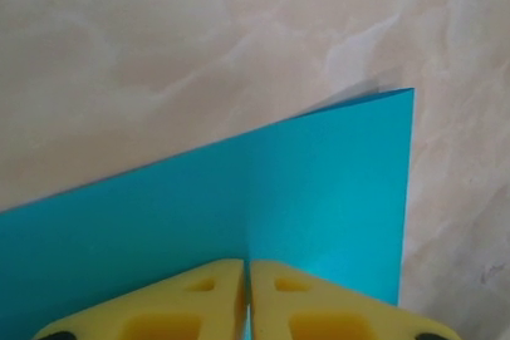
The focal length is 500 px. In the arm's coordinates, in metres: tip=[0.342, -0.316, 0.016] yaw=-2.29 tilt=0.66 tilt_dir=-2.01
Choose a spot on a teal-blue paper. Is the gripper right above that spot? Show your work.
Teal-blue paper: at (305, 191)
Where the gripper would land: (244, 282)
Offset right in the image ≈ 0.013 m
Offset up in the image ≈ 0.017 m
Image right, in the arm's axes = (cos(yaw), sin(yaw)) = (cos(-2.29), sin(-2.29)) = (-0.659, -0.752)
Image up, in the arm's axes = (-sin(yaw), cos(yaw)) = (0.752, -0.659)
Move = offset right * image right + offset up * image up = 0.013 * (-0.659, -0.752) + 0.017 * (0.752, -0.659) = (0.004, -0.021) m
Goal = tip + move = (0.342, -0.316) + (0.004, -0.021) = (0.346, -0.337) m
Distance to move = sqrt(0.004^2 + (-0.021)^2) = 0.021 m
Lined up (within 0.02 m)? 0.021 >= 0.02, so no
